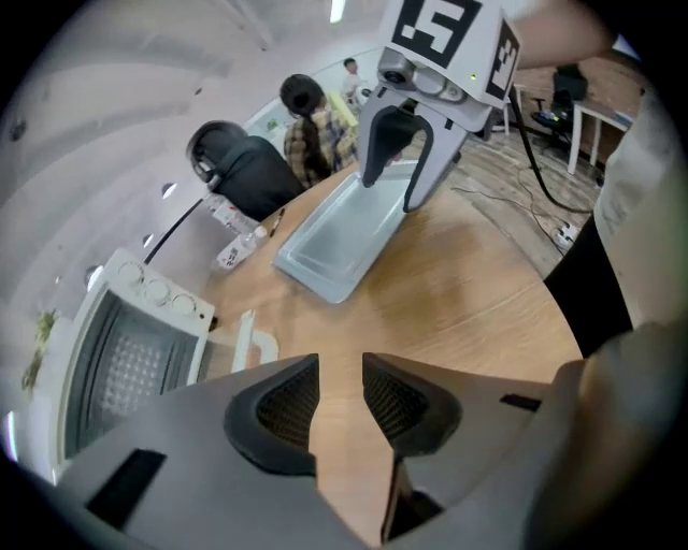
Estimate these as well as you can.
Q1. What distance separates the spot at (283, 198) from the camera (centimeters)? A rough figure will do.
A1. ~57 cm

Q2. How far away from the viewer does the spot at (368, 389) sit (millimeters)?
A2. ~94 mm

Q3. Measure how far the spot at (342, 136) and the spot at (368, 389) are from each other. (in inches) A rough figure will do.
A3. ~37 in

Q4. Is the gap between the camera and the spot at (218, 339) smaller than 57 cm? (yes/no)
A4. yes

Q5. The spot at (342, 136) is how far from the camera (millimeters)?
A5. ~646 mm

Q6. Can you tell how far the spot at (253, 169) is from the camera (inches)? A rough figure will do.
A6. ~17 in

